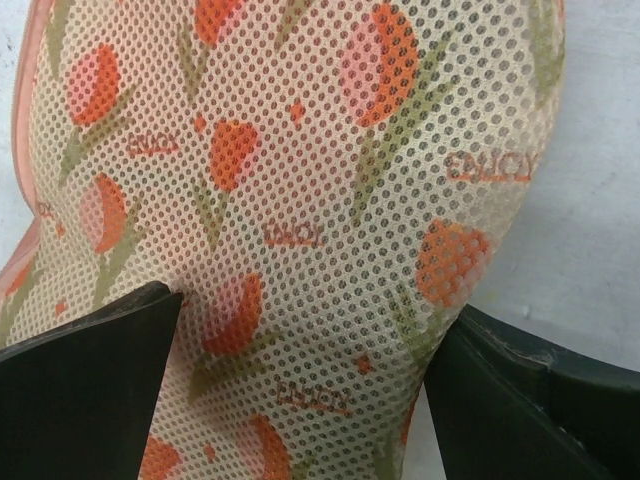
- How much more distant from the viewpoint is pixel (179,212) than pixel (122,392)? Give it in mm. Roughly is fine.
- 38 millimeters.
- How much more distant from the viewpoint is pixel (164,331) than pixel (423,58)? Give it in mm. Roughly is fine.
- 22 millimeters.
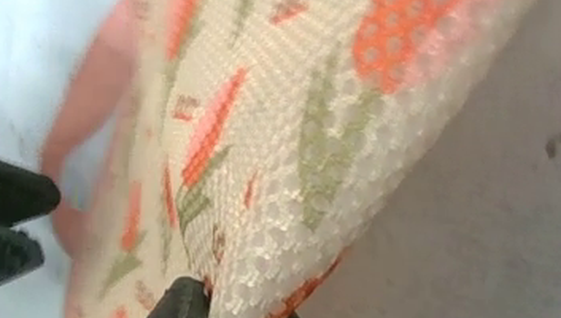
- How much more distant from the viewpoint is pixel (550,59) than pixel (253,299)? Give it in mm. Roughly is fine.
- 56 millimeters.
